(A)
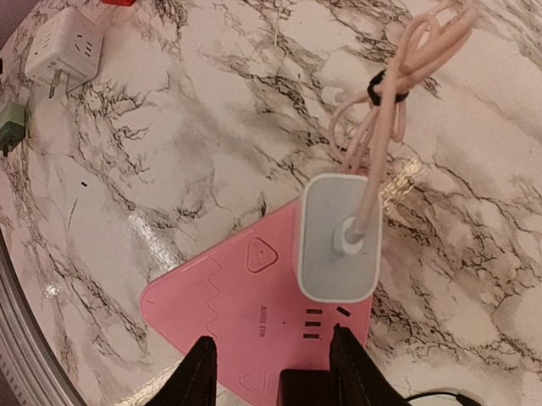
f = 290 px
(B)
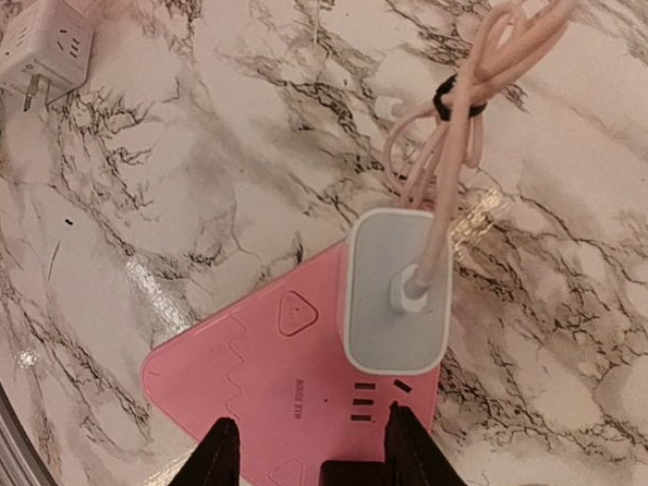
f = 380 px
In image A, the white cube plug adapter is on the left.
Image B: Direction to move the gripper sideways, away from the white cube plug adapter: right.
